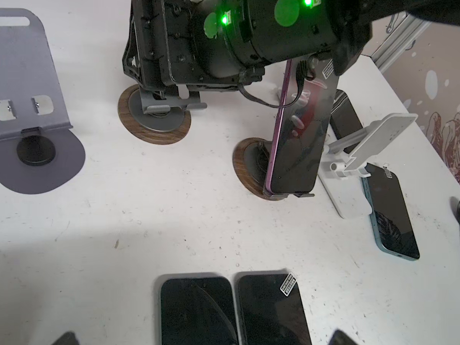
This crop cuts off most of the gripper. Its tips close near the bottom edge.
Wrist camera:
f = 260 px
Query: how far left or right do the fingers have to go to be in line with the wood-base stand at (247,161)
Answer in m. Answer in JSON. Use signs: + is right.
Result: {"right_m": 0.064}
Query: Estimate the left/right move needed to align the gripper with the upright phone at (297,142). Answer in m. Answer in JSON. Count right as positive.
Result: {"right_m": 0.111}
Query: Distance of the wood-base stand at (247,161) from the lens? Answer in m. Answer in JSON.
Result: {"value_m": 0.339}
Query: How far away does the upright phone at (297,142) sit from the point where this was shot? Answer in m. Answer in JSON.
Result: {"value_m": 0.290}
